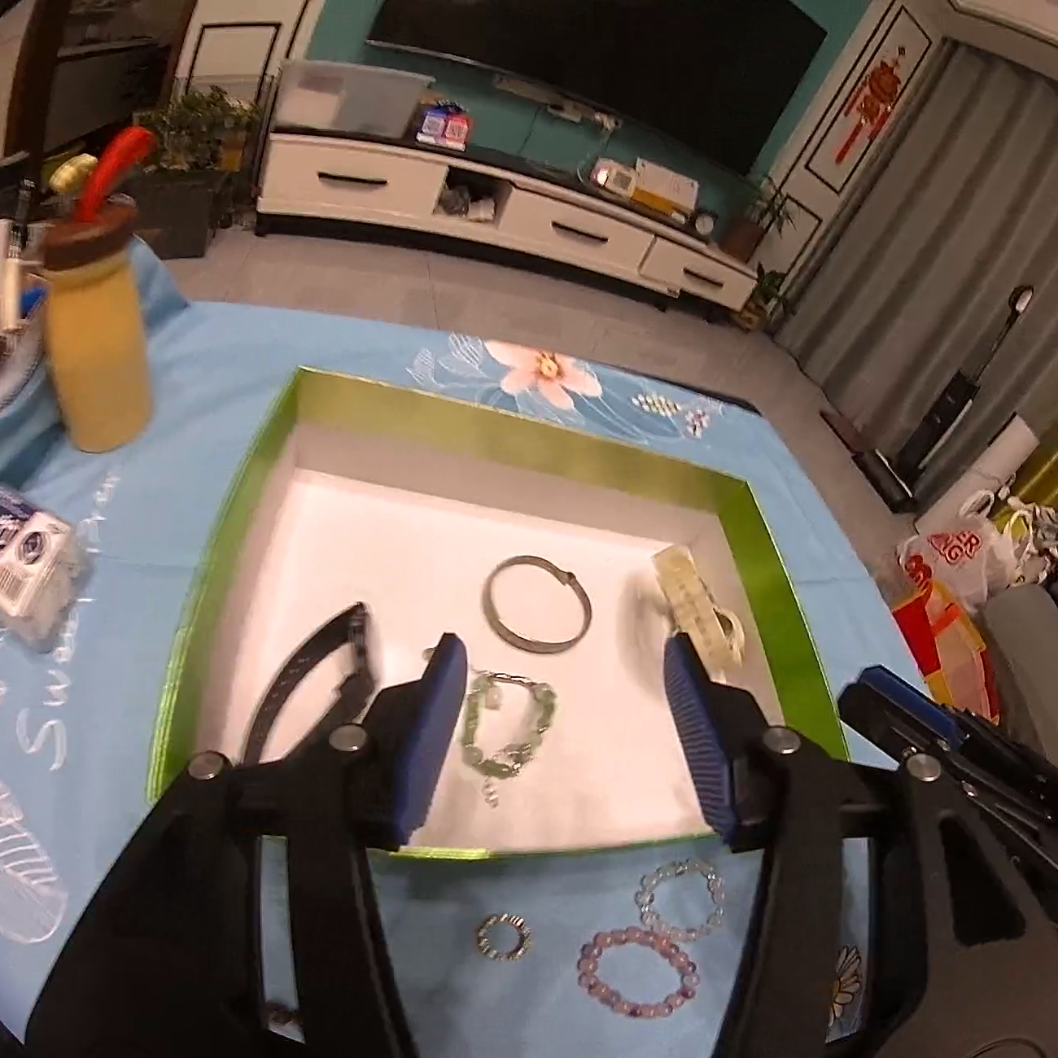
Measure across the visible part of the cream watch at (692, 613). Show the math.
Physical size ≈ 2.9 cm
Opposite edges: (673, 627), (714, 598)
Size in the image = sqrt((714 - 673)^2 + (627 - 598)^2) = 50 px
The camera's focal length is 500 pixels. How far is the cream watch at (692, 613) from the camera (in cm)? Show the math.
Distance = focal length * physical size / size in the image = 500 * 2.9 / 50 = 29.0 cm
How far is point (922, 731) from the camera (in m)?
0.140
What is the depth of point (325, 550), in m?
0.239
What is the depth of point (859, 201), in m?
1.923
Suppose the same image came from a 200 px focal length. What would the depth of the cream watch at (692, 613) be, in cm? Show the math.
Distance = focal length * physical size / size in the image = 200 * 2.9 / 50 = 11.6 cm
